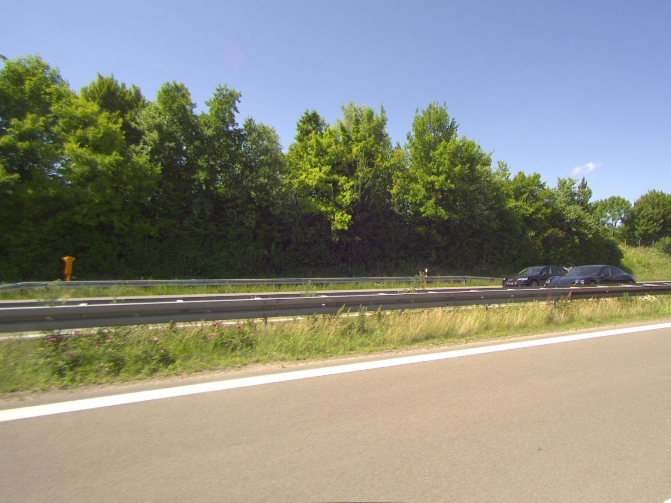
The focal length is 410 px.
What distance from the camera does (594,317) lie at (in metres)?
9.46

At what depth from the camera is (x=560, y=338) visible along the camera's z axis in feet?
23.8

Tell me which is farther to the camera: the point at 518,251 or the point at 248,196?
the point at 518,251

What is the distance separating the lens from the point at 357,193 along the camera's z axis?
31674mm

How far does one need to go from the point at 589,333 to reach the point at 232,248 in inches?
981

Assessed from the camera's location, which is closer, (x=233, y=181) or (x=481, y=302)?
(x=481, y=302)

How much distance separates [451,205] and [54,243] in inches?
1331

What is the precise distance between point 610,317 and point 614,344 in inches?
144

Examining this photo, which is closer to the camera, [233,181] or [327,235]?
[233,181]

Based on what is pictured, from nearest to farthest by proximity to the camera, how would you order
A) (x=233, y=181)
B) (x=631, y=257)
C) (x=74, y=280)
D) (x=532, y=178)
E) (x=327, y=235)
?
(x=74, y=280), (x=233, y=181), (x=327, y=235), (x=532, y=178), (x=631, y=257)

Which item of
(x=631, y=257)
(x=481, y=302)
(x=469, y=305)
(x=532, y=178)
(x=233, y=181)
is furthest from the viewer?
(x=631, y=257)

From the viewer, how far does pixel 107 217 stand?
25328mm

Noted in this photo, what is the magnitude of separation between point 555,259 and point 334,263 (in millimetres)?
26636

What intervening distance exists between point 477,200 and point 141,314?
112 ft

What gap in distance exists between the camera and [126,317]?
610cm

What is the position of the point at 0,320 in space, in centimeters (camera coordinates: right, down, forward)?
(-424, 84, 554)

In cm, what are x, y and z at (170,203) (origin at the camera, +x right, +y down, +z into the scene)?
(-1103, -306, 2857)

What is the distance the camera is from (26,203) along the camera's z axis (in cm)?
2377

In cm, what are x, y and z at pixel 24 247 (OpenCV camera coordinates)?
(-1677, -19, 2356)

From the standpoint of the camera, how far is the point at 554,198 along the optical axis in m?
47.3

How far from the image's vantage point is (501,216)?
41296 mm

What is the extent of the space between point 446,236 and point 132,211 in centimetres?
2543

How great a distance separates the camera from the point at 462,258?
38.6m
